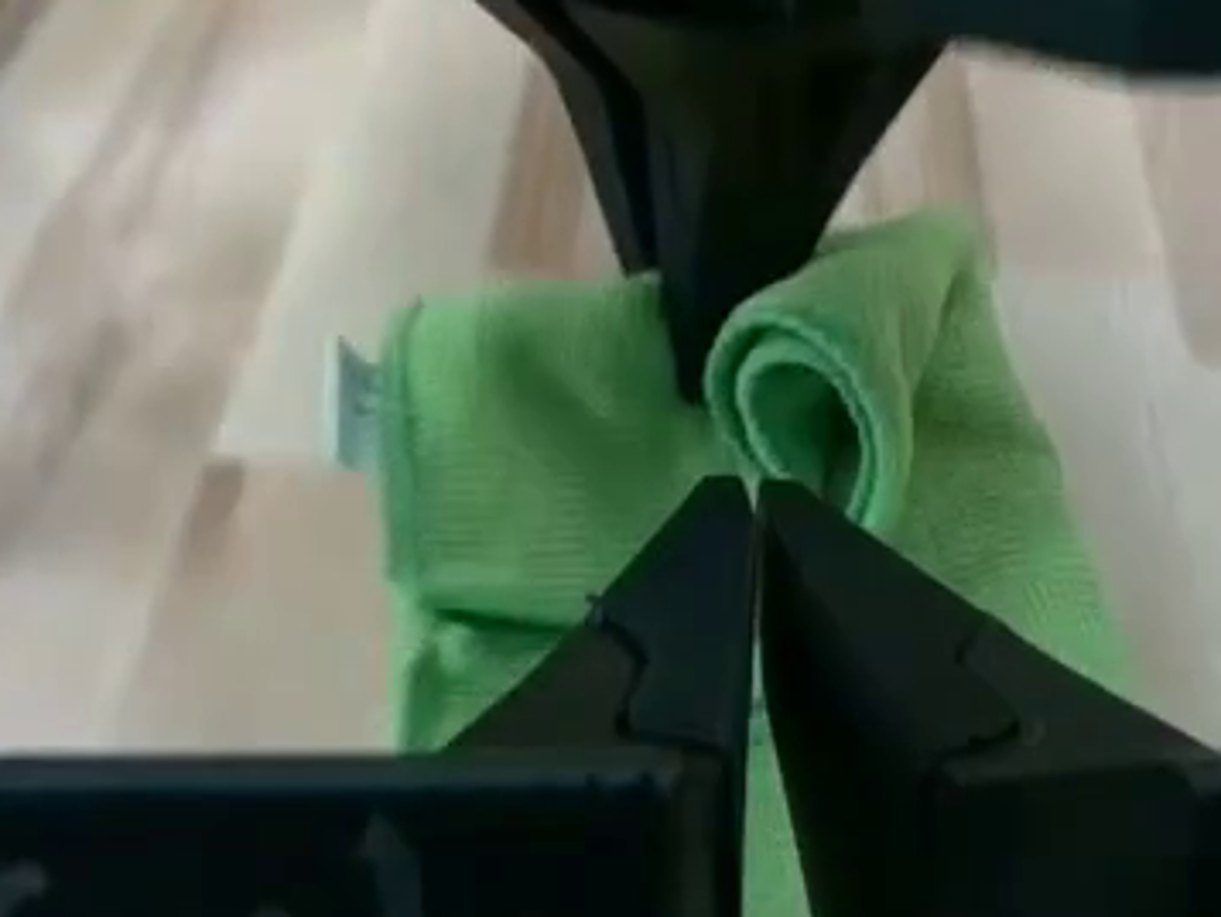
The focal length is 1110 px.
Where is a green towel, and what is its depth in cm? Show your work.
Position in the image: (552, 446)
Endpoints: (385, 505), (1053, 449)
Size in the image = √((1053 − 385)² + (505 − 449)²) = 670 px
Actual size ≈ 10.4 cm
Depth = focal length × actual size ÷ size in the image = 1110 × 10.4 ÷ 670 = 17.2 cm
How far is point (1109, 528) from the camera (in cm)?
17.6
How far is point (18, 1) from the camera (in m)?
0.297
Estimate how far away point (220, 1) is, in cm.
28.9
